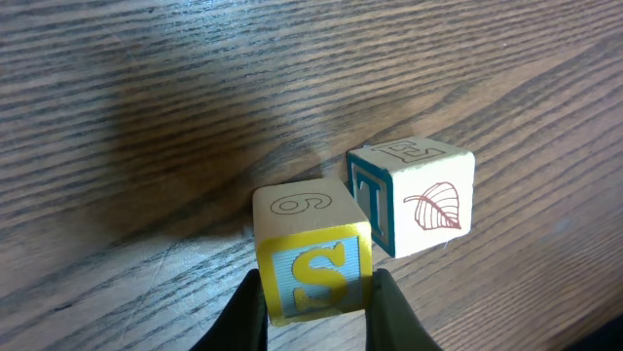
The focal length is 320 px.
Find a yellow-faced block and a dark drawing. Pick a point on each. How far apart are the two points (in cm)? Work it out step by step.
Yellow-faced block: pixel (310, 220), depth ~ 8.3 cm
Dark drawing: pixel (293, 204), depth ~ 9.4 cm
Gap across the image ~ 0.6 cm
Depth gap = 9.4 - 8.3 = 1.1 cm
Distance = sqrt(gap across the image**2 + depth gap**2) = sqrt(0.6**2 + 1.1**2) = 1.3 cm
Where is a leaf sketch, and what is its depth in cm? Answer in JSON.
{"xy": [438, 201], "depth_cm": 9.6}
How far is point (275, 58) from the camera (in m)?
0.098
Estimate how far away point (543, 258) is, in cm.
17.8
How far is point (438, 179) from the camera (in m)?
0.094
